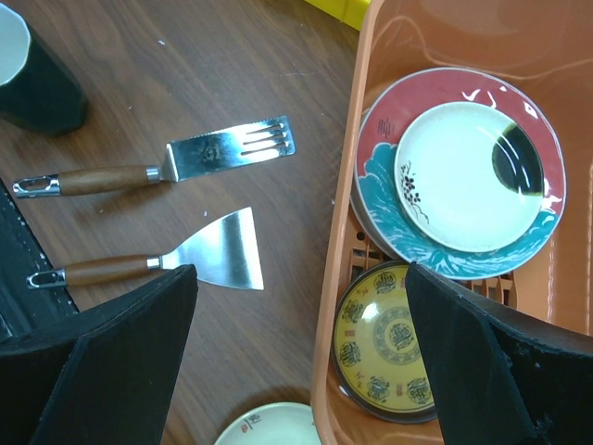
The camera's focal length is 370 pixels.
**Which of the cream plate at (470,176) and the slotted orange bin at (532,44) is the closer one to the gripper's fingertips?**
the cream plate

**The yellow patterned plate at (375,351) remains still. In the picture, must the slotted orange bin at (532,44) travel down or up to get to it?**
down

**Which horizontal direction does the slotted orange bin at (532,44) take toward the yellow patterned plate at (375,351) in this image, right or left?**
left

